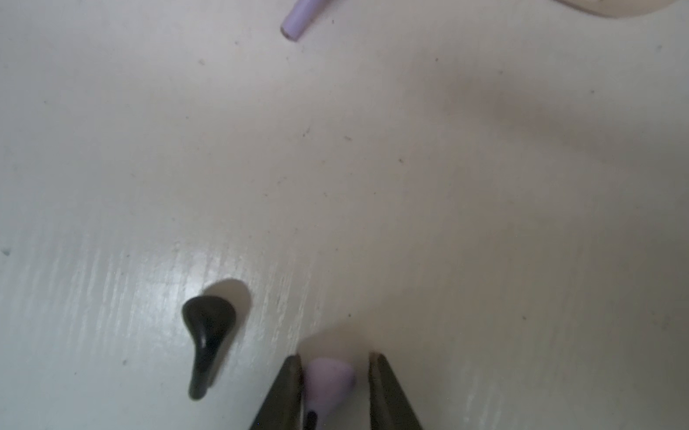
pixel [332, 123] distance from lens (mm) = 93
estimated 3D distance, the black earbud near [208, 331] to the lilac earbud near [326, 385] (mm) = 39
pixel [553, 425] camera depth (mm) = 101
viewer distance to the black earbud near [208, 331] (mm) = 84
